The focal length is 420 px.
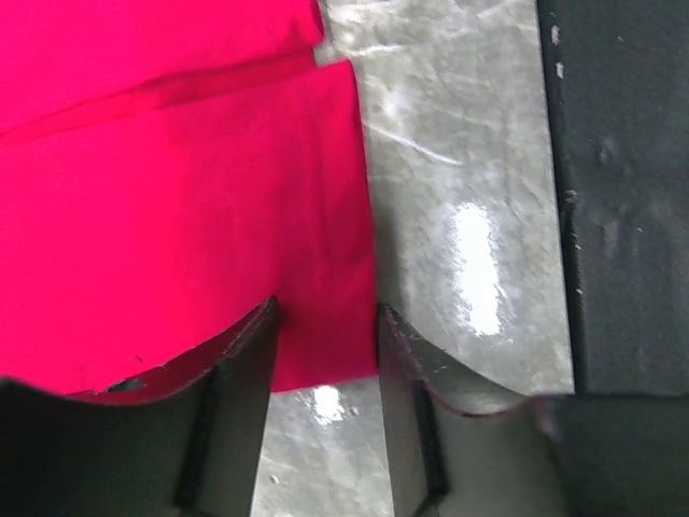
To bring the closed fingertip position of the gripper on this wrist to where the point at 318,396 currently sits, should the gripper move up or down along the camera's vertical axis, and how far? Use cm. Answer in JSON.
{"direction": "down", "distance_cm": 3.4}

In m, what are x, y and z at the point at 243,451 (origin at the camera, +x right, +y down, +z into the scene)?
(-0.023, 0.045, 0.098)

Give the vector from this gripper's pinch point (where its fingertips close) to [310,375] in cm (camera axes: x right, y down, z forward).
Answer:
(-0.6, 2.4, 0.4)

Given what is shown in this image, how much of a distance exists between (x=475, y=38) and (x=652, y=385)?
0.13 meters

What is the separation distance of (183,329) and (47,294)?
5.5 cm

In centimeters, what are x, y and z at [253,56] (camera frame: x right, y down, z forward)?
(-3.0, -6.8, 14.0)

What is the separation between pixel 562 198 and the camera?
5.54 inches

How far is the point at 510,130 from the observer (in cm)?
13.9

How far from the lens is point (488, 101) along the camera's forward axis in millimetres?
138

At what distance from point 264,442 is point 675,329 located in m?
0.15

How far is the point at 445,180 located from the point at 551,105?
0.136 ft

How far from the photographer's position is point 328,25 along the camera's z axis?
0.455 ft

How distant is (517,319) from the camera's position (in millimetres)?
148

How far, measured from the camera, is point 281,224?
0.15m

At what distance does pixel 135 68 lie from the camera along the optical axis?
0.466ft

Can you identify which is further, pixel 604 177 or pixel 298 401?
pixel 298 401

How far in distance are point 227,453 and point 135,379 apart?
0.078ft

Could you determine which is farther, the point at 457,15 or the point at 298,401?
the point at 298,401

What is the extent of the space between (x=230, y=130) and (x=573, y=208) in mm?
119

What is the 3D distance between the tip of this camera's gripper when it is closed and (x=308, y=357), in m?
0.02

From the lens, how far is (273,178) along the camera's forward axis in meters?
0.14

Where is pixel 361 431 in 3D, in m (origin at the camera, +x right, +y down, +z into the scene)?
(0.007, 0.065, 0.160)

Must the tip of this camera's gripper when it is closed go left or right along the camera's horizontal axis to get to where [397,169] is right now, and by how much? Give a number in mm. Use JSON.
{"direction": "right", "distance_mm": 25}

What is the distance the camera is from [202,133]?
0.14 m
